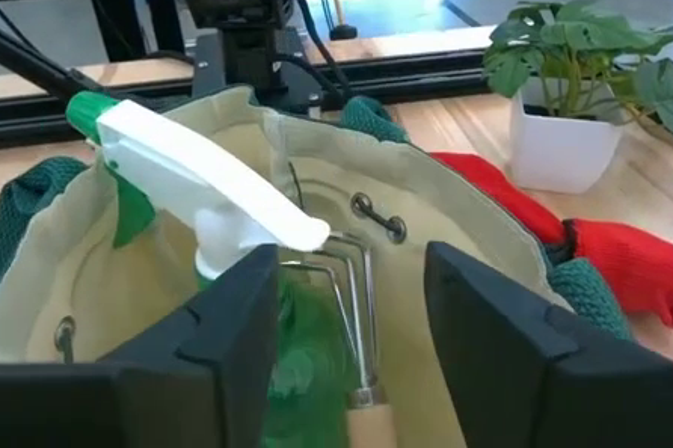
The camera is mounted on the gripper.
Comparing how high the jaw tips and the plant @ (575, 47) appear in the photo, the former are lower.
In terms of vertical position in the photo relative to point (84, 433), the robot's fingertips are further up.
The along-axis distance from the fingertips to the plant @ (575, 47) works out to 8 inches.
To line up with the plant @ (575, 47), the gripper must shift right.
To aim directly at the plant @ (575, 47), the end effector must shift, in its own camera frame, up.
